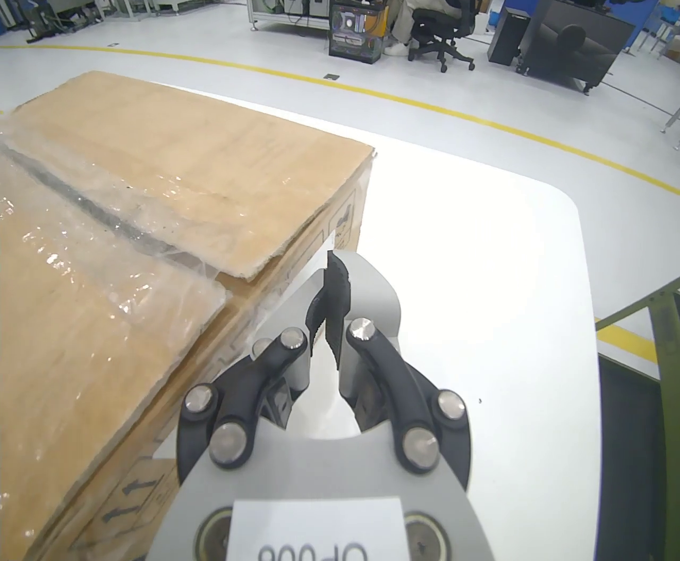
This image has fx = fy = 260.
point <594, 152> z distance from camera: 1.6m
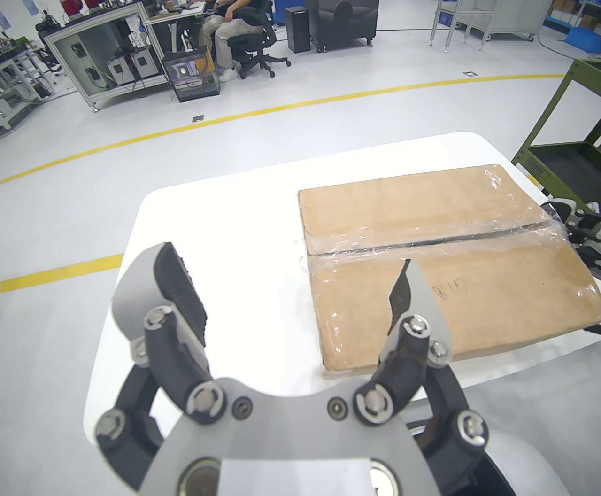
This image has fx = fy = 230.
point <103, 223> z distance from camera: 1.5m
